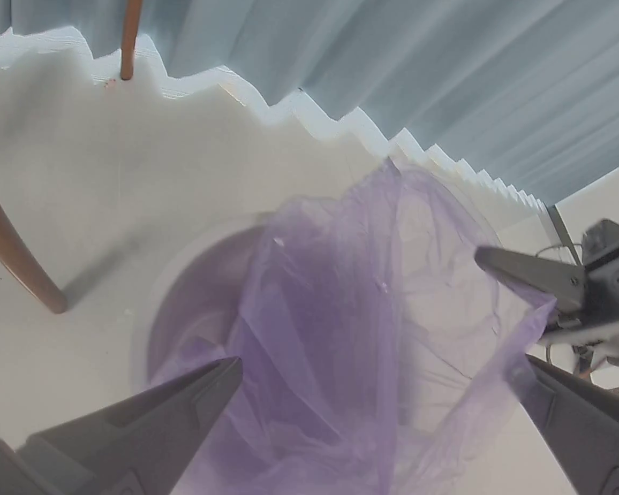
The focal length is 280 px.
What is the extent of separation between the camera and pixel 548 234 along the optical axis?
1492mm

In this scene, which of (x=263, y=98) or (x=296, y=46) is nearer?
(x=296, y=46)

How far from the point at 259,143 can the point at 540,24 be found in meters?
0.734

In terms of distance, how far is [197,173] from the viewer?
45.9cm

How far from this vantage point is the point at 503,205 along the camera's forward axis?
1174mm

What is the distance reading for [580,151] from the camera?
928 mm

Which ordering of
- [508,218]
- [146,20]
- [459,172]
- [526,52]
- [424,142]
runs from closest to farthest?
1. [146,20]
2. [526,52]
3. [424,142]
4. [459,172]
5. [508,218]

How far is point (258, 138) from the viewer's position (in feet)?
1.820

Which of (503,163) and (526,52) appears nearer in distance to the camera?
(526,52)

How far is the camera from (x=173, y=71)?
1.501 ft

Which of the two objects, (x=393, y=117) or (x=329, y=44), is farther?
(x=393, y=117)

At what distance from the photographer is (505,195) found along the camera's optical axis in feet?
4.061

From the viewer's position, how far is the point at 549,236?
150.0 centimetres

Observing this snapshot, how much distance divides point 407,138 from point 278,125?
42.0 cm

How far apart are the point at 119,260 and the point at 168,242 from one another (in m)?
0.075

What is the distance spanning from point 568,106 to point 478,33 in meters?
0.603

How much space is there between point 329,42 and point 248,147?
0.278 meters

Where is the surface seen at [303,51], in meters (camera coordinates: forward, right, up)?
(0.449, -0.024, 0.364)

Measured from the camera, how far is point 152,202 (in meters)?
0.402

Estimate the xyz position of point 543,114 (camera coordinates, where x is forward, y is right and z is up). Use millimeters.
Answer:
(685, 806, 466)

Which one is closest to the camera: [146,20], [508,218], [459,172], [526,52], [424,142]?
[146,20]

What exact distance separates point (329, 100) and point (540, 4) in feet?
1.738

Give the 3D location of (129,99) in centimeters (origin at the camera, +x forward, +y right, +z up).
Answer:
(43.2, -34.0, 25.6)
